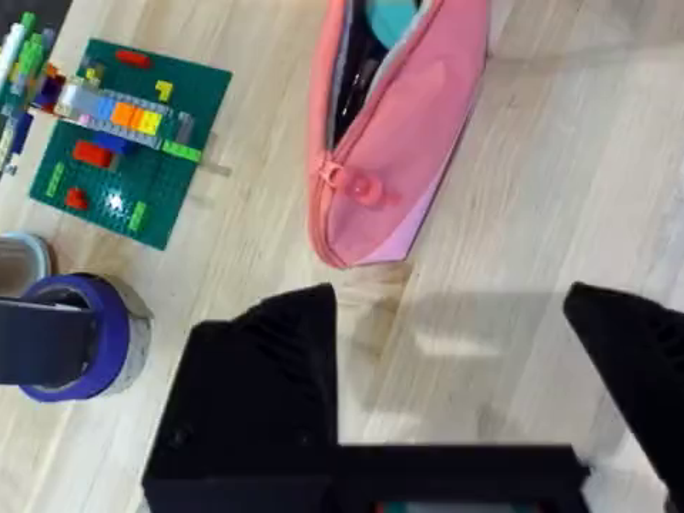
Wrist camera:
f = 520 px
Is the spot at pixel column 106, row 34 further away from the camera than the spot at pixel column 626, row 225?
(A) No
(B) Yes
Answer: B
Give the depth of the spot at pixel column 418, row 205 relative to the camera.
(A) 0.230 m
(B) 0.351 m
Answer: B
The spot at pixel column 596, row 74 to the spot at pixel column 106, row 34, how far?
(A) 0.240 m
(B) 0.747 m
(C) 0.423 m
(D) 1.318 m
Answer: C
